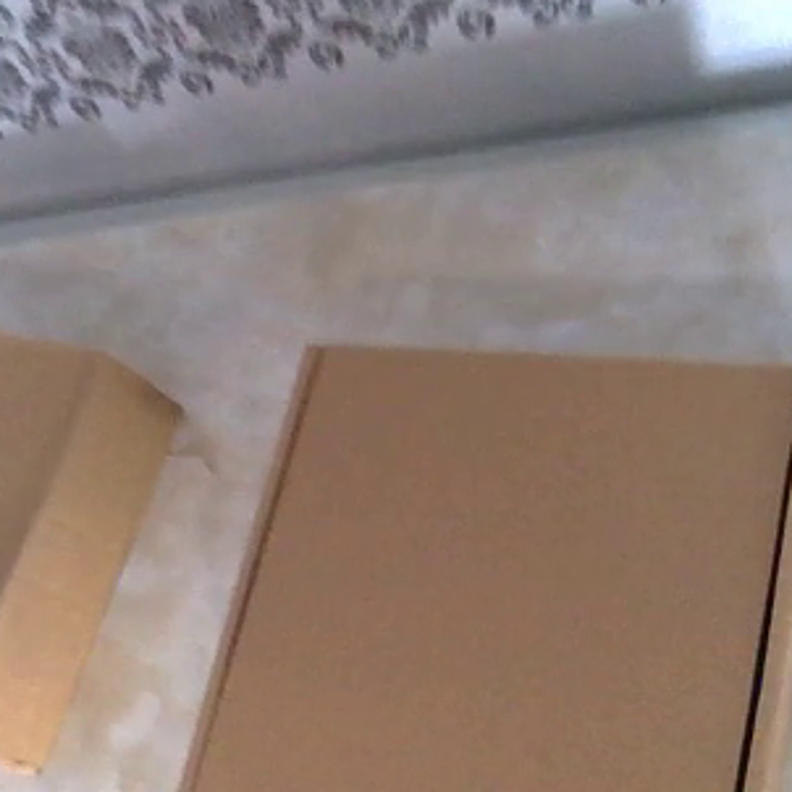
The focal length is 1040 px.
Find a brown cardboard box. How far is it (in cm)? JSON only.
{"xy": [504, 683], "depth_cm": 26.7}
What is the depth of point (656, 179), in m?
0.355
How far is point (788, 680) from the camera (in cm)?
24.6
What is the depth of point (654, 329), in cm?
33.7
